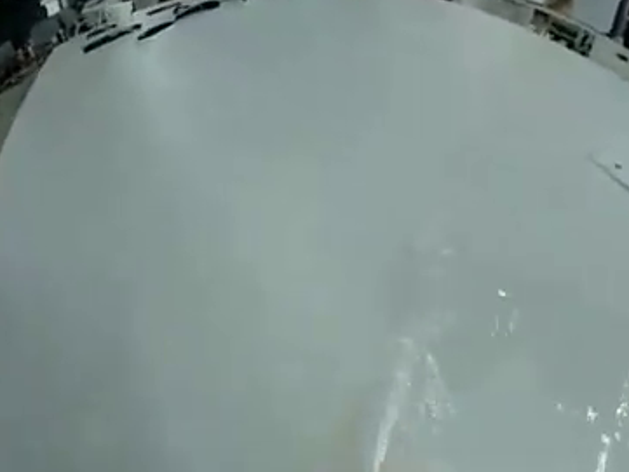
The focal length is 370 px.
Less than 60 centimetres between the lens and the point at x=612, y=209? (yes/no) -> Yes.
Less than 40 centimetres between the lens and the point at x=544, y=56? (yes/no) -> No.
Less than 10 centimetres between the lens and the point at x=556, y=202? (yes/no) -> No.
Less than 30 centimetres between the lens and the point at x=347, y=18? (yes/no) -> No.
